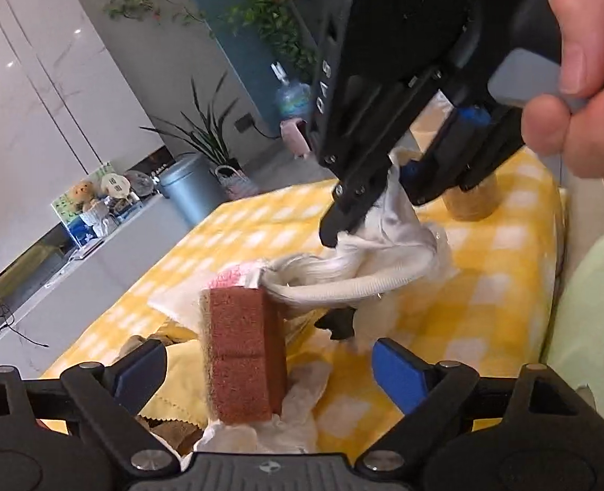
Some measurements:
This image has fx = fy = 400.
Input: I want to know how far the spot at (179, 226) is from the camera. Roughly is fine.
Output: 180 centimeters
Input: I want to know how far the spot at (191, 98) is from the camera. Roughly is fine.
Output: 214 centimeters
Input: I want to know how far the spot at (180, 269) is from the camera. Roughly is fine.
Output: 54 centimeters
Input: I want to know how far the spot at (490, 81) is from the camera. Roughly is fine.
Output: 12 centimeters
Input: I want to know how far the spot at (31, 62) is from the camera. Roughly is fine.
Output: 145 centimeters
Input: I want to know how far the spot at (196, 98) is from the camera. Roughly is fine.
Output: 212 centimeters
